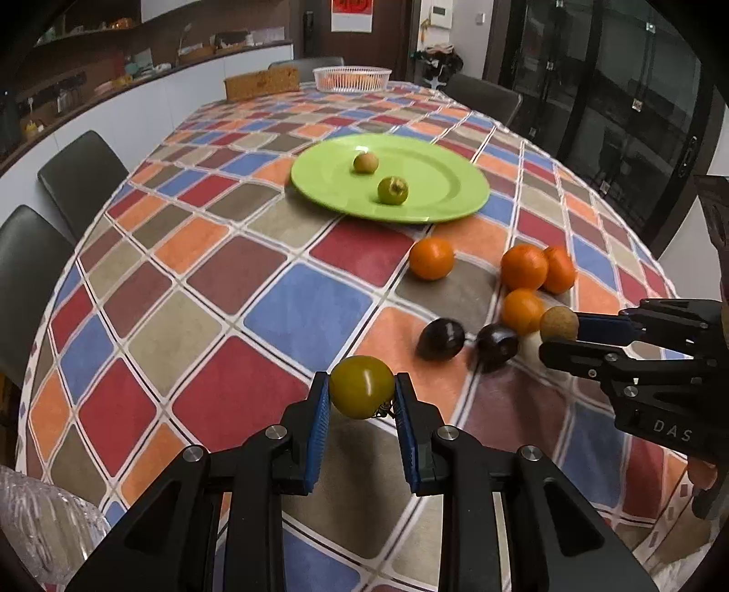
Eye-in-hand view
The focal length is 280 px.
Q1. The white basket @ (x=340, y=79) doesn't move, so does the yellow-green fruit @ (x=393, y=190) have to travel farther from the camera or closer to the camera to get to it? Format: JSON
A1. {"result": "farther"}

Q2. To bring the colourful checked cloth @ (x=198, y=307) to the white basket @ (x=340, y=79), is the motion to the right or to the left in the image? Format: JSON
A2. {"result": "right"}

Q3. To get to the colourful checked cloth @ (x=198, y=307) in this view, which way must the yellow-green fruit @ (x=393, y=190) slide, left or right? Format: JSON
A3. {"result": "left"}

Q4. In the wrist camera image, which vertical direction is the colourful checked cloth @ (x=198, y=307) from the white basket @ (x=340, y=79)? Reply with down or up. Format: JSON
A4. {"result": "down"}

